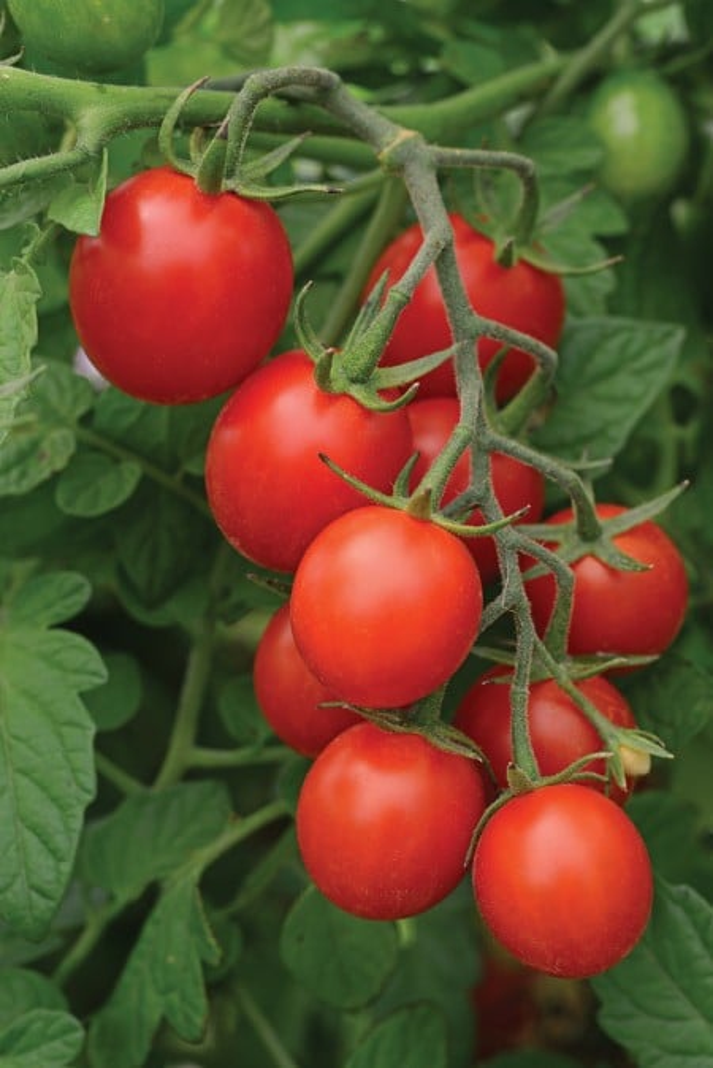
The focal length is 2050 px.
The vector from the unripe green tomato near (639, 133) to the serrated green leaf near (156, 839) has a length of 17 centimeters.
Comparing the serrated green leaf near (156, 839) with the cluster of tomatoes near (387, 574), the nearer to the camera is the cluster of tomatoes.
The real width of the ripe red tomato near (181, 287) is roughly 3 centimeters.
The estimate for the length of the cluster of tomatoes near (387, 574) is 14 centimeters.
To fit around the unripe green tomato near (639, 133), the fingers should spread 2 centimeters.
